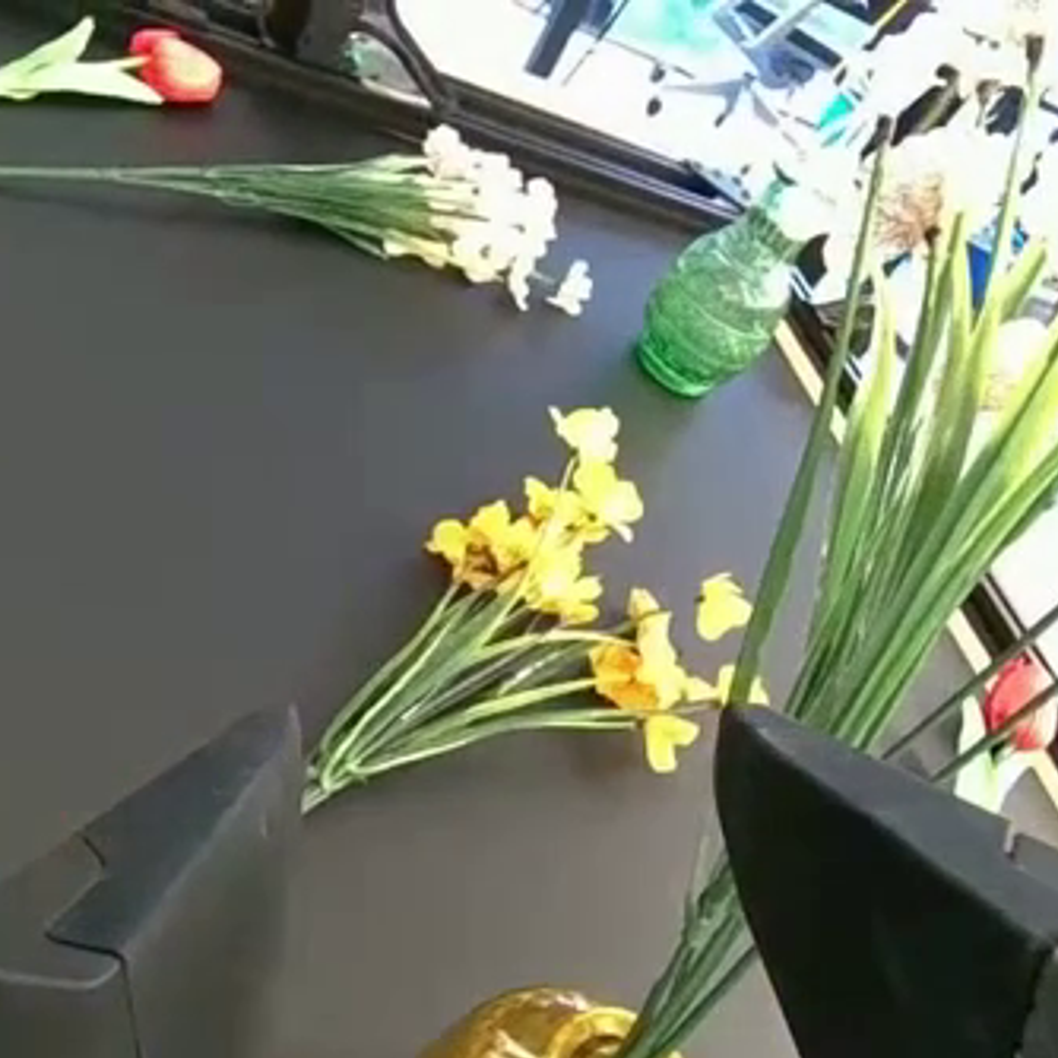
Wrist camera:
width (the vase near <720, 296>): 70 mm
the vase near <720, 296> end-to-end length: 106 mm
